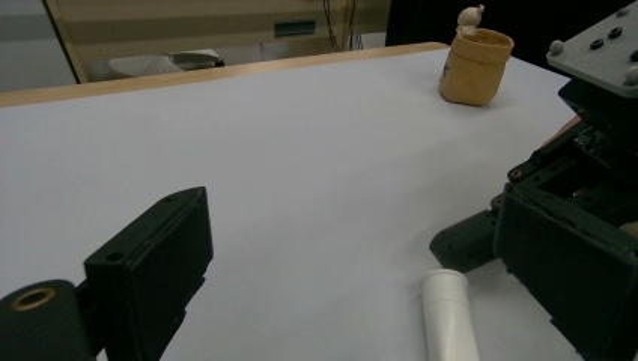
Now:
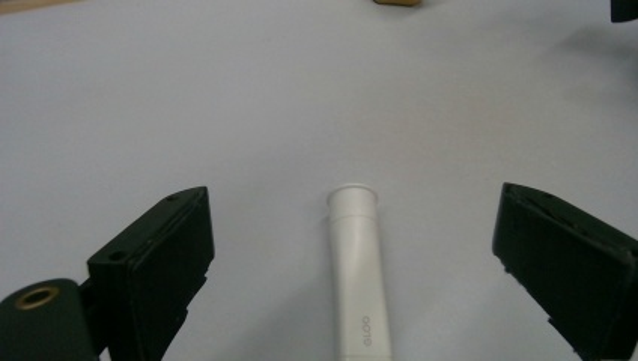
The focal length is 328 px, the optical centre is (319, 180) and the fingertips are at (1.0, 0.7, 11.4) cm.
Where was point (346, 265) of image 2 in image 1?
[445, 345]
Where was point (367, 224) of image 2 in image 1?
[461, 309]
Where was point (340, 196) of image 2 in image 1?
[434, 280]
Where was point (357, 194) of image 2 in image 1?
[450, 280]
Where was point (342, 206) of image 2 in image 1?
[436, 290]
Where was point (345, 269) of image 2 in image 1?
[444, 350]
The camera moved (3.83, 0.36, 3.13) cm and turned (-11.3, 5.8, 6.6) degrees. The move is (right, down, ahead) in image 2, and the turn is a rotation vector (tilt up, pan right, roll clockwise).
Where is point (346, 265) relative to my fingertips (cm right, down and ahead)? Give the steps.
Same point in image 1: (445, 345)
Lens distortion: small
Without the rotation = (445, 345) rotated by (11.3, -5.8, -6.6) degrees = (414, 255)
Shift in x = 414 − 346 = 68 px
Pixels from centre = 414 − 319 = 95 px
Depth = (focal length × move right − pixels from centre × move ahead) ÷ shift = (328 × 3.83 − 95 × 3.13) ÷ 68 = (1256.24 − 297.35) ÷ 68 = 958.89 ÷ 68 = 14.1 cm
Right of the camera = (x − centre x) × depth ÷ focal length = (346 − 319) × 14.1 ÷ 328 = 1.2 cm
Down from the camera = (y − centre y) × depth ÷ focal length = (265 − 180) × 14.1 ÷ 328 = 3.7 cm
Offset = (right, down, depth) − fingertips = (1.2, 3.7, 14.1) − (1.0, 0.7, 11.4) = (0.2, 3.0, 2.7) cm
Between the fingers? no
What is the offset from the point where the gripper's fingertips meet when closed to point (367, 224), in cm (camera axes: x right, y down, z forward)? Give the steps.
Same point in image 1: (461, 309)
Lens distortion: small
Without the rotation = (461, 309) rotated by (11.3, -5.8, -6.6) degrees = (426, 222)
Shift in x = 426 − 367 = 59 px
Pixels from centre = 426 − 319 = 107 px
Depth = (focal length × move right − pixels from centre × move ahead) ÷ shift = (328 × 3.83 − 107 × 3.13) ÷ 59 = (1256.24 − 334.91) ÷ 59 = 921.33 ÷ 59 = 15.6 cm
Right of the camera = (x − centre x) × depth ÷ focal length = (367 − 319) × 15.6 ÷ 328 = 2.3 cm
Down from the camera = (y − centre y) × depth ÷ focal length = (224 − 180) × 15.6 ÷ 328 = 2.1 cm
Offset = (right, down, depth) − fingertips = (2.3, 2.1, 15.6) − (1.0, 0.7, 11.4) = (1.3, 1.4, 4.2) cm
Between the fingers? no
